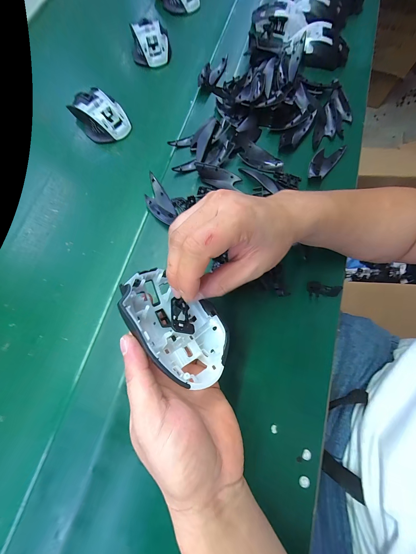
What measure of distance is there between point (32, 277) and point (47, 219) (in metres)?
0.091

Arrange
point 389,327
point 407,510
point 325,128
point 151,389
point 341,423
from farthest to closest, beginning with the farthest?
point 389,327 → point 325,128 → point 341,423 → point 407,510 → point 151,389

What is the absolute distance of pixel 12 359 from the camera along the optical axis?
0.291m

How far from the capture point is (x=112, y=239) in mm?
341

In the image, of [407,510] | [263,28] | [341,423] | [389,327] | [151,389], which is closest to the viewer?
[151,389]

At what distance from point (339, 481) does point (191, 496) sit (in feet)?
0.808

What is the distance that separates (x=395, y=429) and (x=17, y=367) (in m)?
0.456

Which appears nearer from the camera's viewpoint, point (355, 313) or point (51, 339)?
point (51, 339)

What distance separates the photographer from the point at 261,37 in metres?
0.414

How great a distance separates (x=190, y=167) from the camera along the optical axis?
362mm

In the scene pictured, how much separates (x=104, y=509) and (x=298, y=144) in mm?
549

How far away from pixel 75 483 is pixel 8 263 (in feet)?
0.963

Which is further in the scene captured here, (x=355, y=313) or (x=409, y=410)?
(x=355, y=313)

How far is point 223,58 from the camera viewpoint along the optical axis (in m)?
0.419

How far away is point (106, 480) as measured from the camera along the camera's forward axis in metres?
0.254

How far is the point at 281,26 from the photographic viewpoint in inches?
16.89

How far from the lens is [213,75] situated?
0.421 metres

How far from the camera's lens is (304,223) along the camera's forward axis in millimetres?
225

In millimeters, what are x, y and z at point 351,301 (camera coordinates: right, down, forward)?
(414, 69, 666)

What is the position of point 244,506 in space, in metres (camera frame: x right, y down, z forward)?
(0.027, 0.172, 0.174)

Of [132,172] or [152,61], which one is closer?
[132,172]

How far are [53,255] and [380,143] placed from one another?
5.258 feet

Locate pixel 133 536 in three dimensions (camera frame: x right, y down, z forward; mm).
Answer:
(-78, 271, 241)
